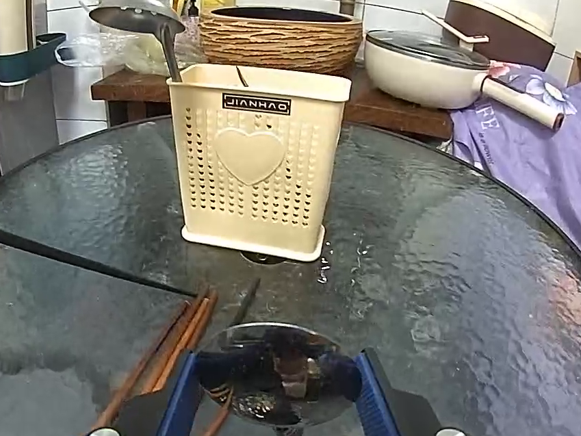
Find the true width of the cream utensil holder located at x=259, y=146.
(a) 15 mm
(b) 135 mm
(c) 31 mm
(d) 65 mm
(b) 135 mm

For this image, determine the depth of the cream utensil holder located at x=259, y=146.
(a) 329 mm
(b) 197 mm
(a) 329 mm

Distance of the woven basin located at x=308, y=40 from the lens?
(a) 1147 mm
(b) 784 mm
(b) 784 mm

